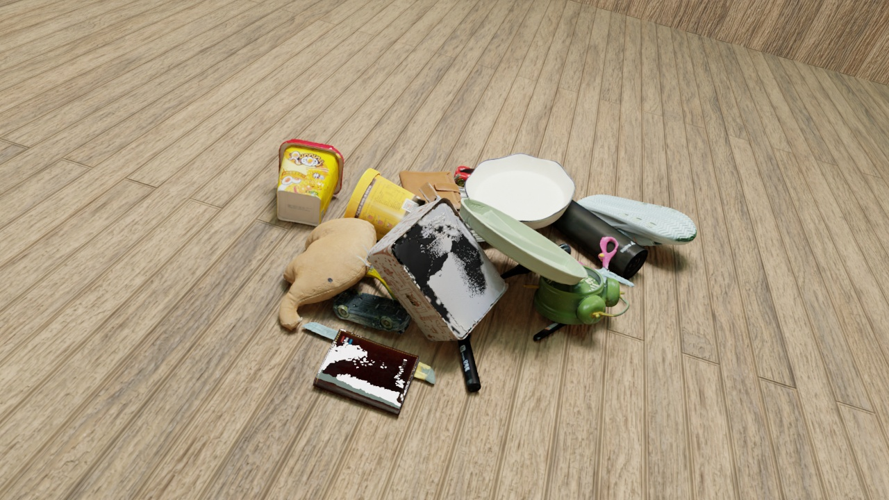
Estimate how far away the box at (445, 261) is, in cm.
97.5
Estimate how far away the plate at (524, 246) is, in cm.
99.9
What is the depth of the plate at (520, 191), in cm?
121.1
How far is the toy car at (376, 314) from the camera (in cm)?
95.3
